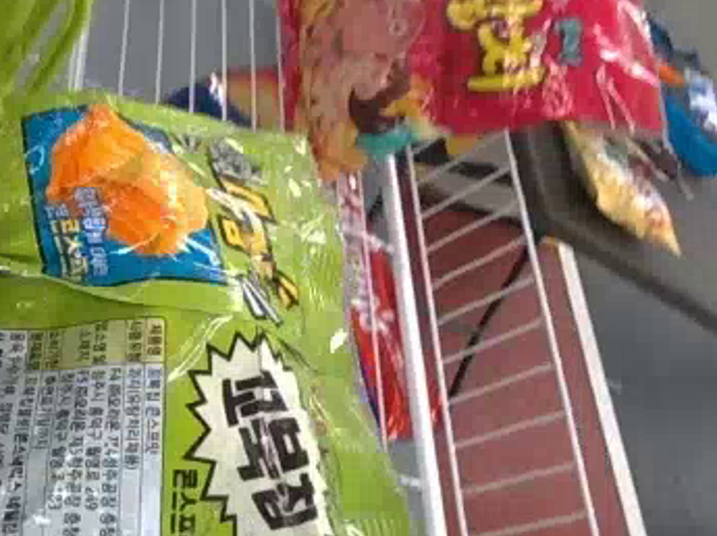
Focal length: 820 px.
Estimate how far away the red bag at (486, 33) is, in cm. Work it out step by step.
Real size ≈ 21.8 cm
Opposite edges: (285, 62), (643, 12)
Size in the image = sqrt((643 - 285)^2 + (62 - 12)^2) = 361 px
Depth = focal length * real size / size in the image = 820 * 21.8 / 361 = 49.5 cm
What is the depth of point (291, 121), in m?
0.531
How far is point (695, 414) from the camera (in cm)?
301.5
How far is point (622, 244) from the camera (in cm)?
125.3
